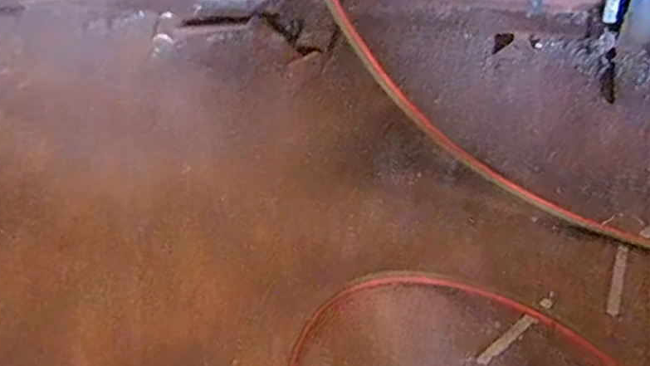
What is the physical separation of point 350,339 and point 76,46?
1.319 m

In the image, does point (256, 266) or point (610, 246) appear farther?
point (256, 266)

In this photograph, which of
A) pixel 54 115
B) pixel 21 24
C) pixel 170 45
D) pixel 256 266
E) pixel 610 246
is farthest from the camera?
pixel 21 24

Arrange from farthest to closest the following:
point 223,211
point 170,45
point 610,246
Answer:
point 170,45 > point 223,211 > point 610,246

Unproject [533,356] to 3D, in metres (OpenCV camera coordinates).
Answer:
(0.393, 0.327, 1.081)

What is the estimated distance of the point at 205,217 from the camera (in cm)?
147.1

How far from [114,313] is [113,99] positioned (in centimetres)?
68.7

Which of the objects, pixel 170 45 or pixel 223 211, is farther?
pixel 170 45

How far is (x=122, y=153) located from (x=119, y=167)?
45 mm

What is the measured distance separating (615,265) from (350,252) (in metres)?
0.555

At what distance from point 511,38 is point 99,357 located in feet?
4.227

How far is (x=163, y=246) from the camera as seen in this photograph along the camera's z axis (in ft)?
4.581

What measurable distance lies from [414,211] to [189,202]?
22.66 inches

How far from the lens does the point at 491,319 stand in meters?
1.128

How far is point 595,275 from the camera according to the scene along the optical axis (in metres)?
1.172

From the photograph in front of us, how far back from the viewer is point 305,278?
51.28 inches

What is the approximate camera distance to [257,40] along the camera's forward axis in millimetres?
1756

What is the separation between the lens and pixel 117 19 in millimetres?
1905

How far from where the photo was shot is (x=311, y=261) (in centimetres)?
133.2

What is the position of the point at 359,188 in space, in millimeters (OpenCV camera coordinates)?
(84, 14, 1426)

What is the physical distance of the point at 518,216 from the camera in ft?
4.197

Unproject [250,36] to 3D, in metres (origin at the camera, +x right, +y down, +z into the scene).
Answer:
(-0.225, -0.441, 1.756)

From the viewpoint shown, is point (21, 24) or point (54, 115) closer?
point (54, 115)
